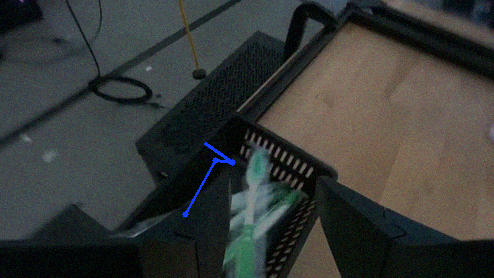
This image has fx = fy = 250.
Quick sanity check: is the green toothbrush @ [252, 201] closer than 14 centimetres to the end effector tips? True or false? true
